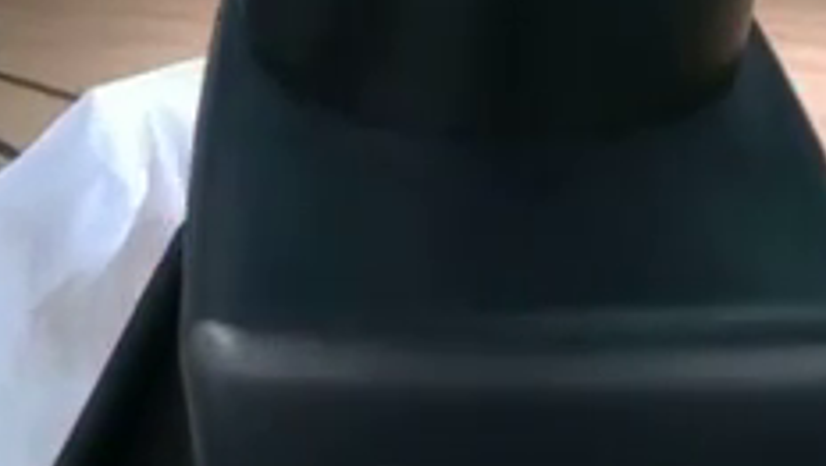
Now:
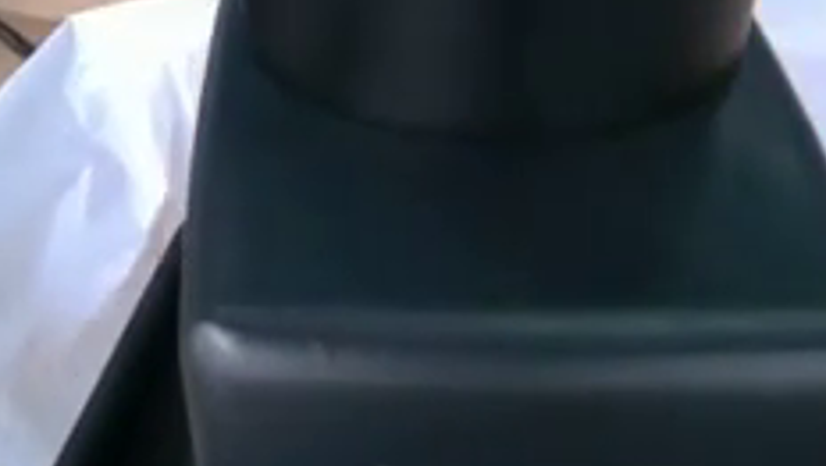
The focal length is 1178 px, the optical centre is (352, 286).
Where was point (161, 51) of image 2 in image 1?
[147, 110]
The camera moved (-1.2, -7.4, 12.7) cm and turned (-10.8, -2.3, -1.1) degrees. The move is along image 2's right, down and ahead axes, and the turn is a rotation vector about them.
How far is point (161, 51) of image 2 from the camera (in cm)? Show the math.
Same point in image 1: (147, 110)
Lens distortion: small
With the camera's turn undone = (147, 110) rotated by (10.8, 2.3, 1.1) degrees = (193, -128)
Shift in y = -128 - 51 = -179 px
Pixels from centre = -128 - 286 = -414 px
Depth = (focal length * move down - pixels from centre * move ahead) / shift = (1178 * (-7.4) - (-414) * 12.7) / (-179) = (-8717.2 - (-5257.8)) / (-179) = -3459.4 / (-179) = 19.3 cm
